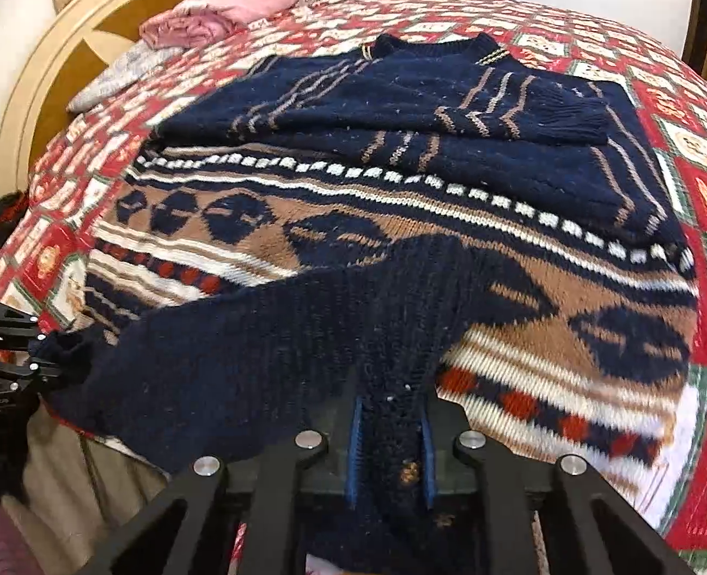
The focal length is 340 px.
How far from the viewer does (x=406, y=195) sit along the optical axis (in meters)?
0.174

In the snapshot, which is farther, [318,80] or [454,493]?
[318,80]

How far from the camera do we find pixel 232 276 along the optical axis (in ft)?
0.574

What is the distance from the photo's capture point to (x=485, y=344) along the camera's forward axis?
0.125 metres

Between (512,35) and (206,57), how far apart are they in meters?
0.711

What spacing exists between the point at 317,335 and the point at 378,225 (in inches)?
2.56

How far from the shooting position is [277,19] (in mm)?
853

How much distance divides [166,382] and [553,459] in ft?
0.576

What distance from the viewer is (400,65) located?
25.6 centimetres

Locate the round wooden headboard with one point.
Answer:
[55,71]

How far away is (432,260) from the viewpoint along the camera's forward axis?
0.456ft

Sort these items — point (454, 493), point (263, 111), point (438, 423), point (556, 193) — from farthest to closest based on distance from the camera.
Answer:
point (263, 111) → point (556, 193) → point (438, 423) → point (454, 493)

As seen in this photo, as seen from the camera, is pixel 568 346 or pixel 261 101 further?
pixel 261 101

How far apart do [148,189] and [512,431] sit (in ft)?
1.042

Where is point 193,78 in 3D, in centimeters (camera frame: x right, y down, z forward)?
(-31.9, -39.9, 50.1)

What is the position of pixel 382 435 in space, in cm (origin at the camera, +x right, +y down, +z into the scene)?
(0.8, 4.8, 10.0)

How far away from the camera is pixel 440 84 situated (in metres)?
0.224

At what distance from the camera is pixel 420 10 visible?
61.1cm
